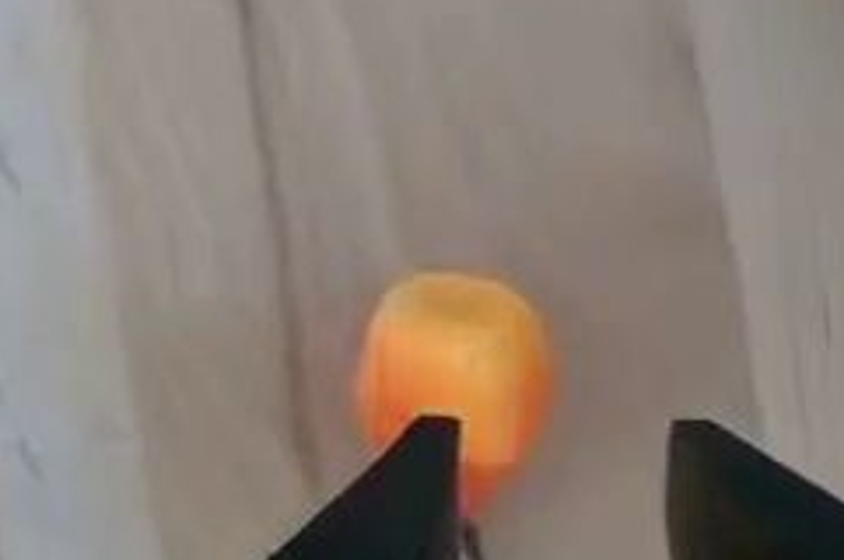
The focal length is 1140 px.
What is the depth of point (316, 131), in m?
0.168
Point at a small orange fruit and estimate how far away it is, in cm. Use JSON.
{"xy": [460, 337], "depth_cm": 14.3}
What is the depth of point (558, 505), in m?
0.169
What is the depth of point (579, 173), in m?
0.170
